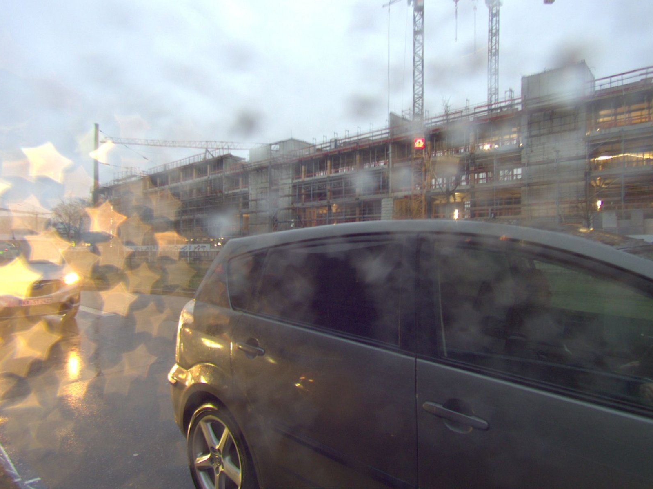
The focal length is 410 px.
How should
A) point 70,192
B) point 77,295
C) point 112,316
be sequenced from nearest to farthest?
point 77,295 → point 112,316 → point 70,192

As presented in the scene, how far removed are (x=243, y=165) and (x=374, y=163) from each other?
2851 centimetres

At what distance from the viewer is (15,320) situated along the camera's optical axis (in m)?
7.32

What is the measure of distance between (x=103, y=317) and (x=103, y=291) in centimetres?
618

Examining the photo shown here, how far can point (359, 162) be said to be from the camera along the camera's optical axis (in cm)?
5702

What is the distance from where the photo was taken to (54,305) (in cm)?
764

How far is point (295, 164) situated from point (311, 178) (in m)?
4.68

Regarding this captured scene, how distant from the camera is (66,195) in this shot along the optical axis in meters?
29.9

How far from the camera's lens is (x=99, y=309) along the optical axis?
9.69 m

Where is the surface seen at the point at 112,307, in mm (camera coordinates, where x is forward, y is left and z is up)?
(9931, 5237, -1504)

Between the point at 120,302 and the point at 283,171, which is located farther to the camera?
the point at 283,171

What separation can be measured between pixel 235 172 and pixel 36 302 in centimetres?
7064

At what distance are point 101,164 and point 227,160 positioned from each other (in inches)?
2073

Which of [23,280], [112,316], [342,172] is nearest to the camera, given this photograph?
[23,280]

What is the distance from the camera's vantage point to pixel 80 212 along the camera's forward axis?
99.9 ft

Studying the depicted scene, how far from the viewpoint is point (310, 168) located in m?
68.7

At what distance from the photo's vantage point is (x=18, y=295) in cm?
737

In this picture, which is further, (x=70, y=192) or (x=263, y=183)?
(x=263, y=183)

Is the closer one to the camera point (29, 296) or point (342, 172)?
point (29, 296)

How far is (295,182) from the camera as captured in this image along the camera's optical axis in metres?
65.2

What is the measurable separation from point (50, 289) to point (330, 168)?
54459mm

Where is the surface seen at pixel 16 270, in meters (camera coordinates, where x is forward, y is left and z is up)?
(7.43, 5.70, -0.46)

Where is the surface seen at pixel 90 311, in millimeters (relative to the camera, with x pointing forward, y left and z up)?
(9576, 5581, -1528)
